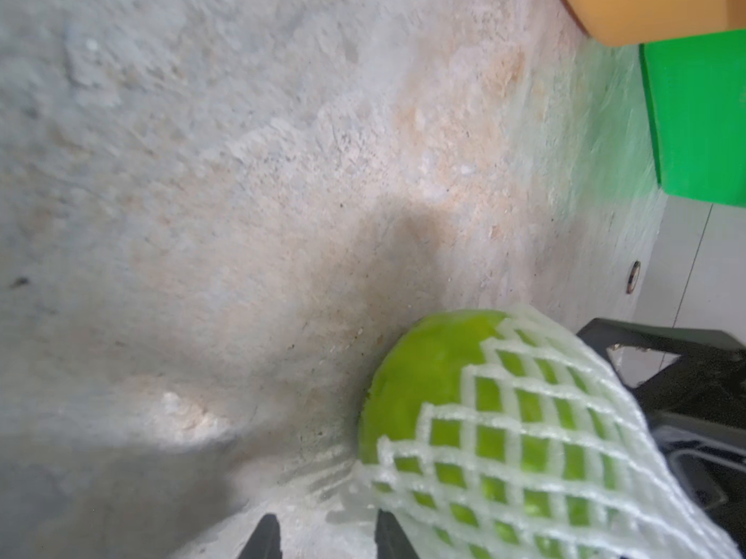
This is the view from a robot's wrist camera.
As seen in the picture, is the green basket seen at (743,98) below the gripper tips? no
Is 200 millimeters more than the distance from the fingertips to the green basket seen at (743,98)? no
